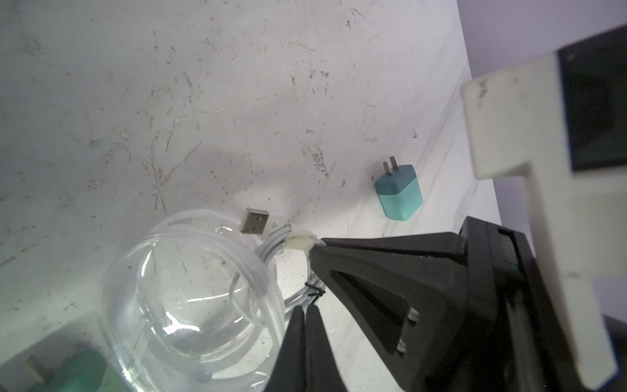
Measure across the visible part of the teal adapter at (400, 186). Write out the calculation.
Real size: about 4.4 cm
Opposite edges: (377, 194), (417, 182)
Apparent size = sqrt((417 - 377)^2 + (194 - 182)^2) = 42 px
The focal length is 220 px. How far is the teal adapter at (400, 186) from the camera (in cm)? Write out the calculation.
Depth = focal length * real size / apparent size = 220 * 4.4 / 42 = 23.0 cm
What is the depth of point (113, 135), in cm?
13.1
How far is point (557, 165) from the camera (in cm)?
5.7
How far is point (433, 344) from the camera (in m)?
0.09
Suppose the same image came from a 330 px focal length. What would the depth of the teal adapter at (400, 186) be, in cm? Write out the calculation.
Depth = focal length * real size / apparent size = 330 * 4.4 / 42 = 34.6 cm
